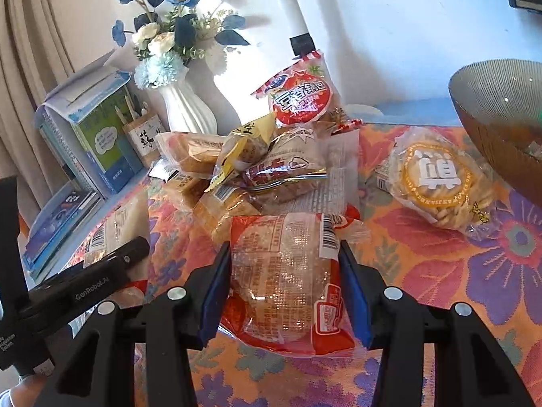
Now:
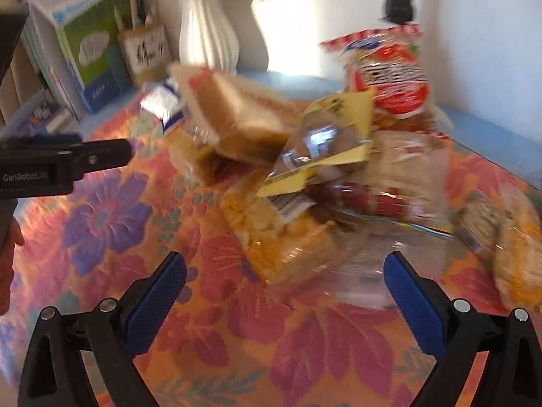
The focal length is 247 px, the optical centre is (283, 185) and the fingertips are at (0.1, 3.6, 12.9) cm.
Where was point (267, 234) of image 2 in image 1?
[214, 214]
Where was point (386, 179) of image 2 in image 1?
[274, 157]
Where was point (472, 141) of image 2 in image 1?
[404, 119]
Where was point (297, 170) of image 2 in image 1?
[221, 170]
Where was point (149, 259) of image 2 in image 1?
[156, 263]
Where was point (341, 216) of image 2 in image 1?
[257, 191]
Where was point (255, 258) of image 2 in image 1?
[208, 228]
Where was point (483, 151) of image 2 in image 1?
[412, 122]
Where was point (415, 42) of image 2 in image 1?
[316, 64]
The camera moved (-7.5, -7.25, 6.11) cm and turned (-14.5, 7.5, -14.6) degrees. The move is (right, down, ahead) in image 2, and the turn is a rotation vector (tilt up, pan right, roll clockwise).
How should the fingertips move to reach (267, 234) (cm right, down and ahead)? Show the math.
In image 1: (214, 214)
Lens distortion: small
Without the rotation = (214, 214) rotated by (14.5, -7.5, 14.6) degrees = (179, 128)
Shift in y = 128 - 234 = -106 px
Pixels from centre = 128 - 185 = -57 px
Depth = (focal length · move down - pixels from centre · move ahead) / shift = (247 · (-7.25) - (-57) · 6.11) / (-106) = (-1790.75 - (-348.27)) / (-106) = -1442.48 / (-106) = 13.6 cm
Right of the camera = (x - centre x) · depth / focal length = (267 - 283) · 13.6 / 247 = -0.9 cm
Down from the camera = (y - centre y) · depth / focal length = (234 - 185) · 13.6 / 247 = 2.7 cm
Offset = (right, down, depth) - fingertips = (-0.9, 2.7, 13.6) - (0.1, 3.6, 12.9) = (-1.0, -0.9, 0.7) cm
If I closed now, would that point be between the fingertips? maybe
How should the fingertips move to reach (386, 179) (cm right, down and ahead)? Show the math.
In image 1: (274, 157)
Lens distortion: small
Without the rotation = (274, 157) rotated by (14.5, -7.5, 14.6) degrees = (256, 84)
Shift in x = 256 - 386 = -130 px
Pixels from centre = 256 - 283 = -27 px
Depth = (focal length · move right - pixels from centre · move ahead) / shift = (247 · (-7.5) - (-27) · 6.11) / (-130) = (-1852.5 - (-164.97)) / (-130) = -1687.53 / (-130) = 13.0 cm
Right of the camera ≈ 5.7 cm
Down from the camera ≈ -0.3 cm
Offset = (right, down, depth) - fingertips = (5.7, -0.3, 13.0) - (0.1, 3.6, 12.9) = (5.6, -3.9, 0.1) cm
If I closed now, would that point be between the fingertips? no
